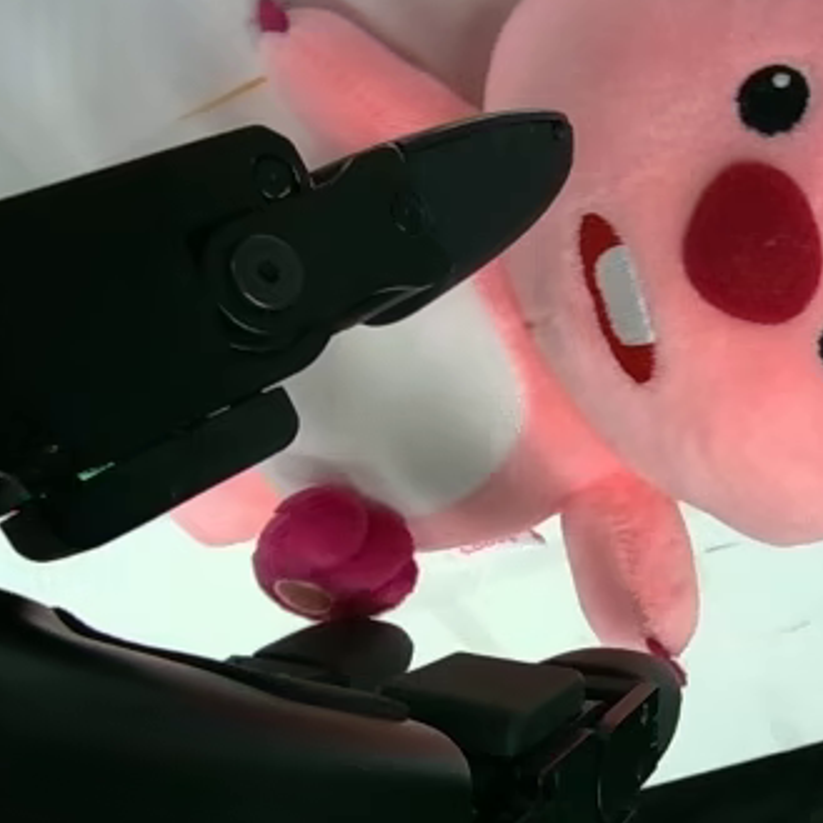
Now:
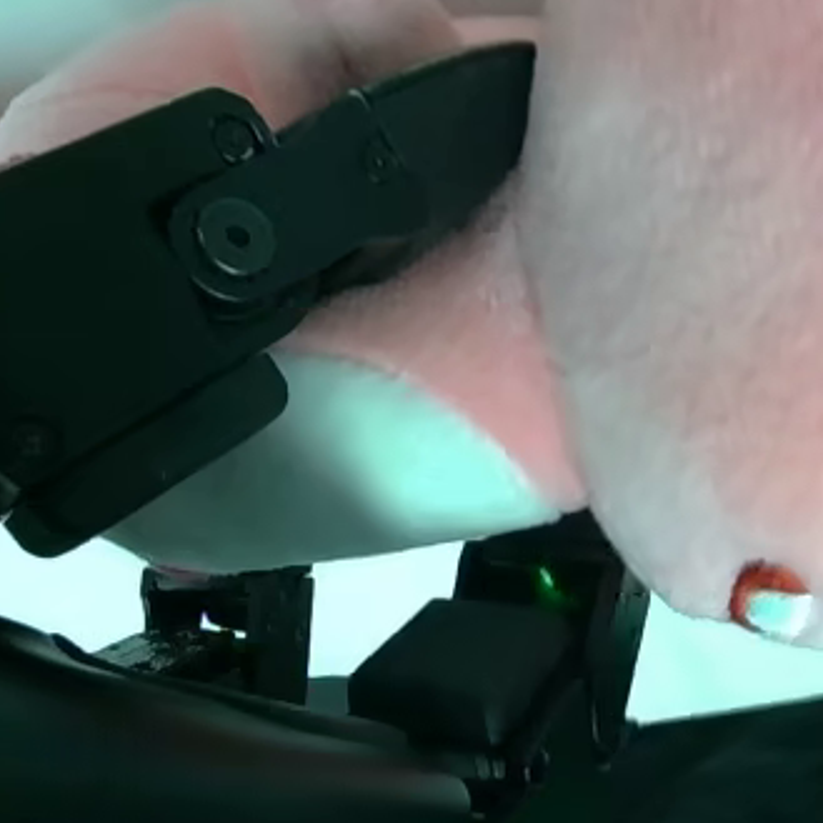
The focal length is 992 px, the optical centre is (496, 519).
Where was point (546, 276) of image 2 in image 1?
[616, 337]
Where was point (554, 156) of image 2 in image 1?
[614, 271]
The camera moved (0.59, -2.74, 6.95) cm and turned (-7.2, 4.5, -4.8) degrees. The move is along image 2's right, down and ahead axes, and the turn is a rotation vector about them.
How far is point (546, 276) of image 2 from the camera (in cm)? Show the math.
In image 1: (616, 337)
Lens distortion: small
With the camera's turn undone = (616, 337) rotated by (7.2, -4.5, 4.8) degrees = (560, 214)
Disparity in y = 214 - 276 = -62 px
Pixels from centre = 214 - 519 = -305 px
Depth = (focal length * move down - pixels from centre * move ahead) / disparity = (992 * (-2.74) - (-305) * 6.95) / (-62) = (-2718.08 - (-2119.75)) / (-62) = -598.33 / (-62) = 9.7 cm
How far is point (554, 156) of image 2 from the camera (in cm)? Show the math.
In image 1: (614, 271)
Lens distortion: small
With the camera's turn undone = (614, 271) rotated by (7.2, -4.5, 4.8) degrees = (565, 144)
Disparity in y = 144 - 156 = -12 px
Pixels from centre = 144 - 519 = -375 px
Depth = (focal length * move down - pixels from centre * move ahead) / disparity = (992 * (-2.74) - (-375) * 6.95) / (-12) = (-2718.08 - (-2606.25)) / (-12) = -111.83 / (-12) = 9.3 cm
